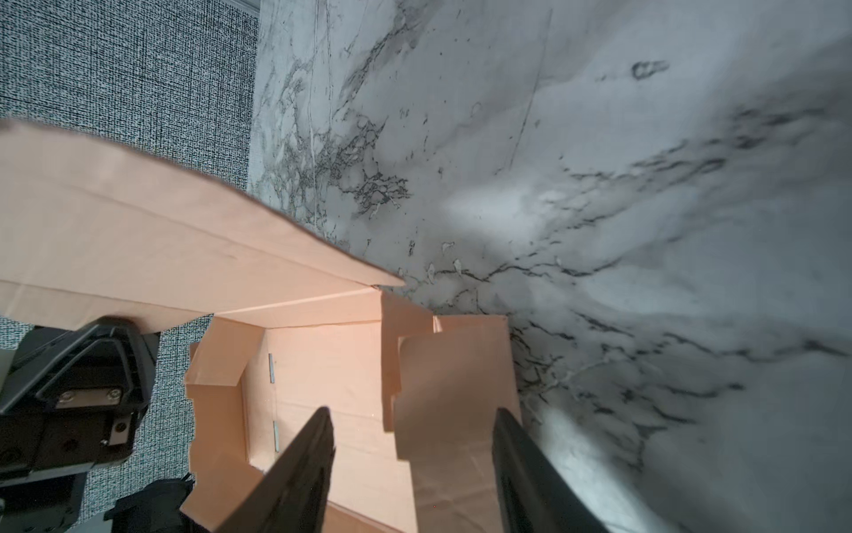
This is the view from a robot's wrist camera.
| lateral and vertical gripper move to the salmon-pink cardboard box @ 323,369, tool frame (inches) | left by 2.6, down by 2.7 |
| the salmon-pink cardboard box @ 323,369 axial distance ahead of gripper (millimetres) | 90 |
